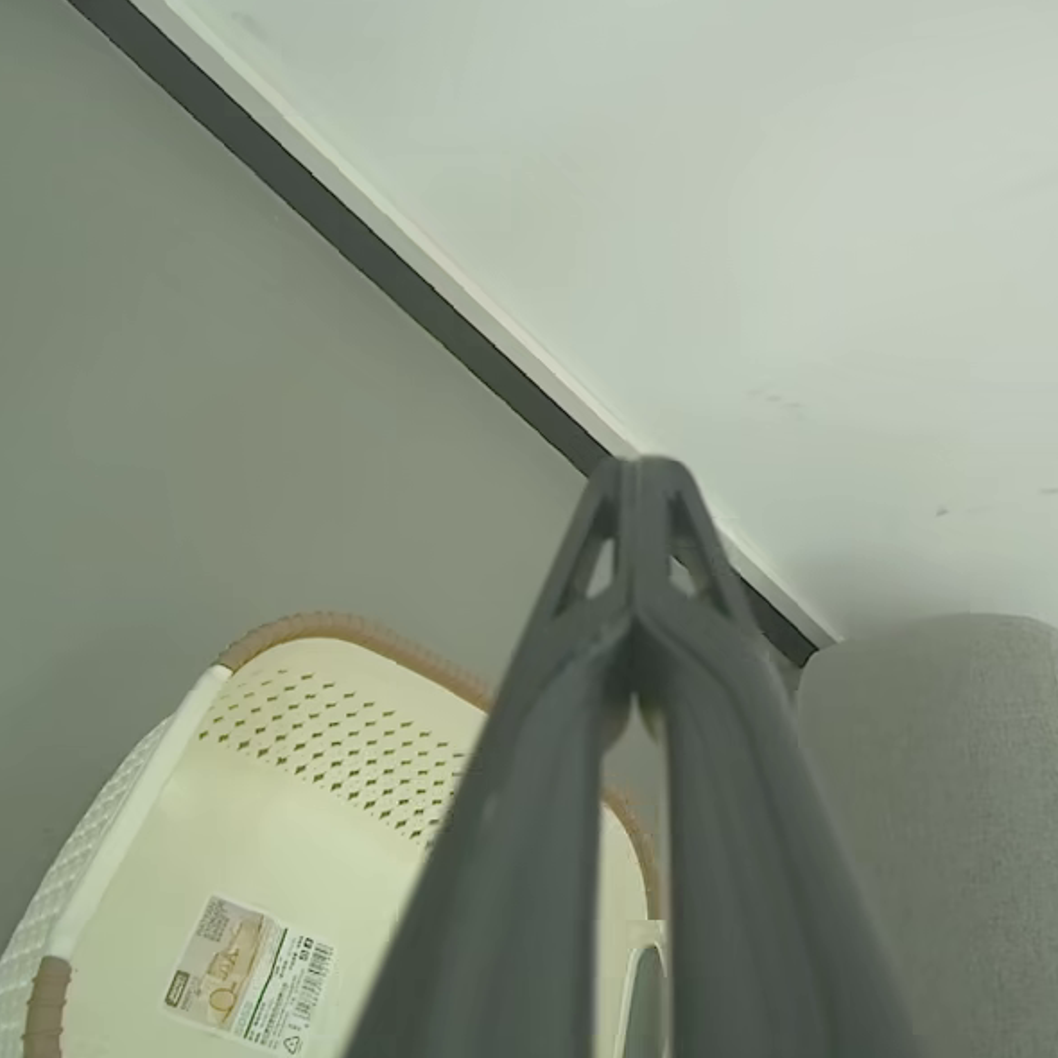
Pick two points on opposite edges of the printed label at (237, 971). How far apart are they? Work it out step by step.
True span ~ 8.1 cm
Edges: (183, 951), (319, 1002)
Span in the image = sqrt((319 - 183)**2 + (1002 - 951)**2) = 145 px
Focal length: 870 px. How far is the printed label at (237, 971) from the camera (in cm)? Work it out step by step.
Distance = focal length * true span / span in the image = 870 * 8.1 / 145 = 48.6 cm
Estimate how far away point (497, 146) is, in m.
0.649
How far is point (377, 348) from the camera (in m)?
0.720
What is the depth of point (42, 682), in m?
0.444
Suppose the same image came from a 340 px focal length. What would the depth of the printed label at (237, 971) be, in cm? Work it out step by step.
Distance = focal length * true span / span in the image = 340 * 8.1 / 145 = 19.0 cm
